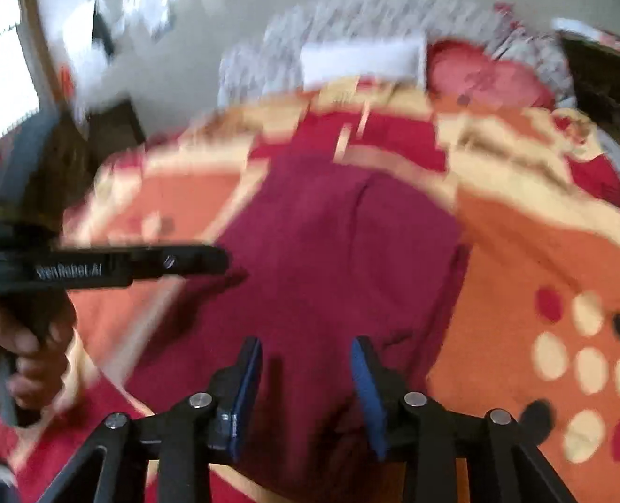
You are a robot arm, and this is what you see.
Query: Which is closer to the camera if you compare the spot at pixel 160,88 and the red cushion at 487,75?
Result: The red cushion at 487,75.
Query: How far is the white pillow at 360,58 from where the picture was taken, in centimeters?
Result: 75.0 centimeters.
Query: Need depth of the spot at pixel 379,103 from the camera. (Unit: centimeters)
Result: 49.1 centimeters.
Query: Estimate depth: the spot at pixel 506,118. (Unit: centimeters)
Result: 40.8 centimeters.
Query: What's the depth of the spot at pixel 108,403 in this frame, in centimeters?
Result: 16.8 centimeters.
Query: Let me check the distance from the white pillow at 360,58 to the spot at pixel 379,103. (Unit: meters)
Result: 0.415 meters.
